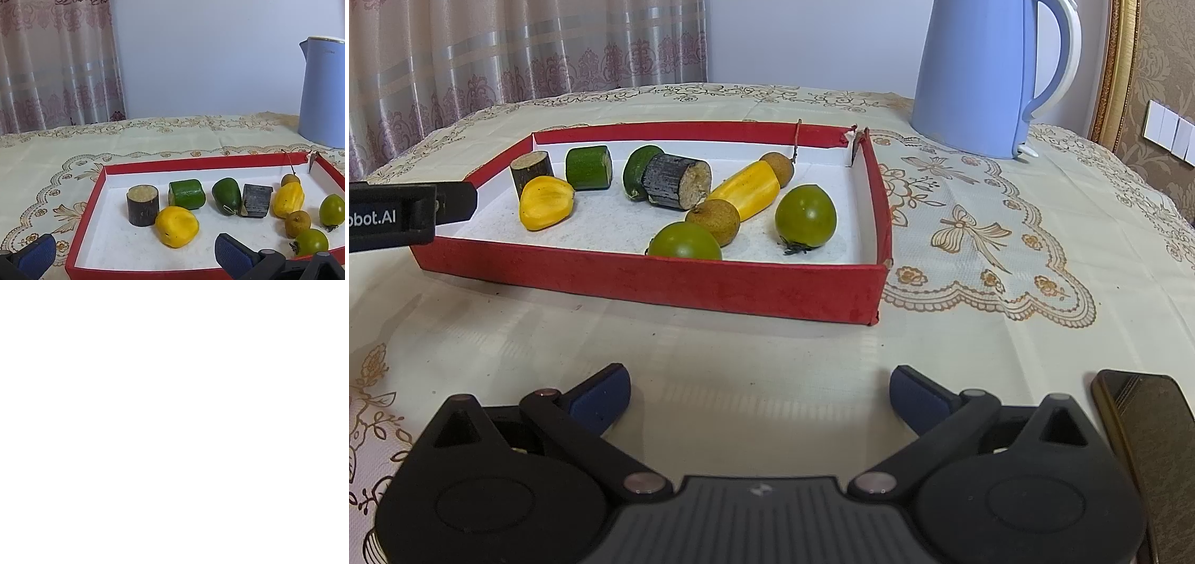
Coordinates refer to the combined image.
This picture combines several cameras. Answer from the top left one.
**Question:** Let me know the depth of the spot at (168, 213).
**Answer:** 24.2 cm

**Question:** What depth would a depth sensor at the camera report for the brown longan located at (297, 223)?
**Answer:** 22.8 cm

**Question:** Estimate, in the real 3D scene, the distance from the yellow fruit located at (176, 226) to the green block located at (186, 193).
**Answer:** 5.1 cm

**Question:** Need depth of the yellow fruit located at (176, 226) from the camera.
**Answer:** 23.3 cm

